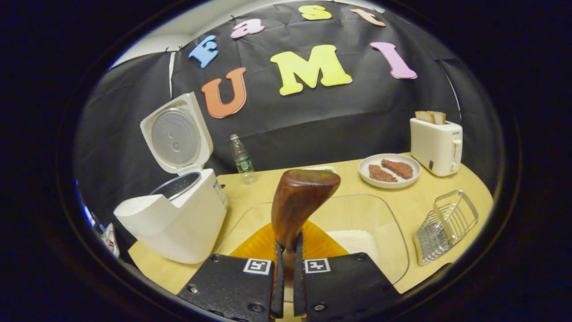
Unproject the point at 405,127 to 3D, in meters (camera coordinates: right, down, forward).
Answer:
(0.573, -0.206, 0.503)

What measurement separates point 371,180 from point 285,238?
1.111 ft

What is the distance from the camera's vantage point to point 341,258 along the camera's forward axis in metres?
0.064

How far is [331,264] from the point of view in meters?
0.060

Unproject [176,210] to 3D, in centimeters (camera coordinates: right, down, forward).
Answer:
(-18.2, 8.5, 16.7)

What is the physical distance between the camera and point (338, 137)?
0.630m

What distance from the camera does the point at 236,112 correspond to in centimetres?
67.3

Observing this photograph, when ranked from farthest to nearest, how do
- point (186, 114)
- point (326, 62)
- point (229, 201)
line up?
point (326, 62) → point (229, 201) → point (186, 114)

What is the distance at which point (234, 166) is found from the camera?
30.39 inches

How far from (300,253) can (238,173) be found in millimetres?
764

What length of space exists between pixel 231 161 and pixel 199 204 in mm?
555

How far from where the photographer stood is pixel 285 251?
0.305 feet

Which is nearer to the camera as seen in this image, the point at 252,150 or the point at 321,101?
the point at 321,101

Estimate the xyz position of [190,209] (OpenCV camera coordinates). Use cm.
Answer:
(-18.0, 9.3, 20.6)

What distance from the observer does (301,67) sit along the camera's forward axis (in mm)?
547

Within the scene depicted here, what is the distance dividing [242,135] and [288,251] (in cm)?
71.4

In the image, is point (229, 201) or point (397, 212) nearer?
point (397, 212)

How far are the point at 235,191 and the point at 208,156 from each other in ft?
0.708

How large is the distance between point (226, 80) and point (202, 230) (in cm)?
80.1

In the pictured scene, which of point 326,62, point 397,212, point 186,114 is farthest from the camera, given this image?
point 326,62

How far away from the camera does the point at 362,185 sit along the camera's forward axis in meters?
0.366

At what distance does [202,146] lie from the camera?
351 mm
